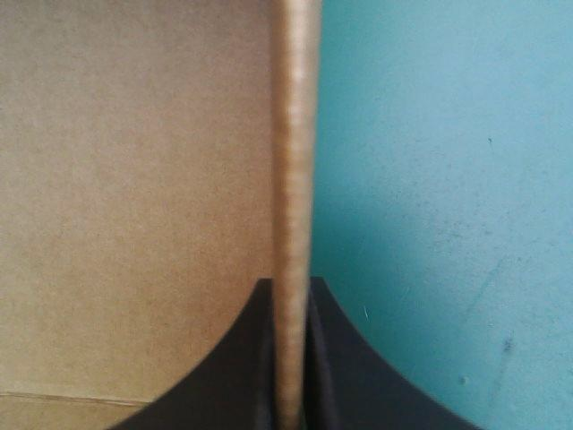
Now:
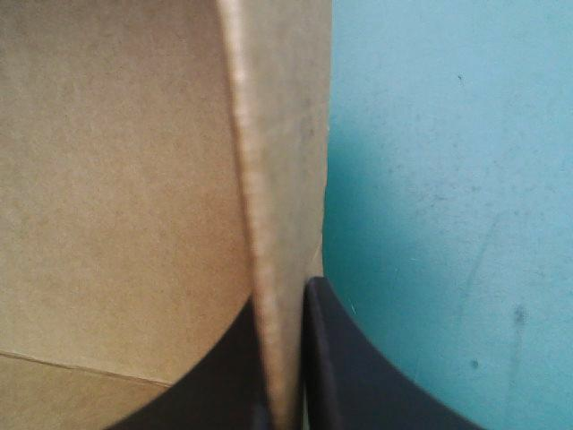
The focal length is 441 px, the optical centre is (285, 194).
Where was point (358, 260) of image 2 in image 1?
[378, 274]
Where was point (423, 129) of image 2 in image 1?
[451, 176]
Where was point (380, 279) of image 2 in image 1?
[394, 294]
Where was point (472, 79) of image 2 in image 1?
[500, 142]
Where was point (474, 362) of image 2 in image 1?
[463, 379]
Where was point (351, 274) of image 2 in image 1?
[370, 285]
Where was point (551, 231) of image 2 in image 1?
[547, 280]
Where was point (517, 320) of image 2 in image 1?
[504, 349]
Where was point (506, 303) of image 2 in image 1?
[498, 333]
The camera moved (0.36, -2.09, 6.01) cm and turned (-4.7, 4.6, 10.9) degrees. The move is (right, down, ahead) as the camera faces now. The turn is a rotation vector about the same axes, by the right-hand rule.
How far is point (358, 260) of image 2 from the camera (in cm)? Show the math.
Same point in image 1: (378, 274)
Lens distortion: small
Without the rotation = (378, 274) rotated by (4.7, -4.6, -10.9) degrees = (351, 221)
Shift in y = 221 - 260 = -39 px
Pixels from centre = 221 - 194 = 27 px
Depth = (focal length * move down - pixels from centre * move ahead) / shift = (441 * (-2.09) - 27 * 6.01) / (-39) = (-921.69 - 162.27) / (-39) = -1083.96 / (-39) = 27.8 cm
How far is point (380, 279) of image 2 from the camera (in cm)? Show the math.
Same point in image 1: (394, 294)
Lens distortion: small
Without the rotation = (394, 294) rotated by (4.7, -4.6, -10.9) degrees = (369, 237)
Shift in y = 237 - 279 = -42 px
Pixels from centre = 237 - 194 = 43 px
Depth = (focal length * move down - pixels from centre * move ahead) / shift = (441 * (-2.09) - 43 * 6.01) / (-42) = (-921.69 - 258.43) / (-42) = -1180.12 / (-42) = 28.1 cm
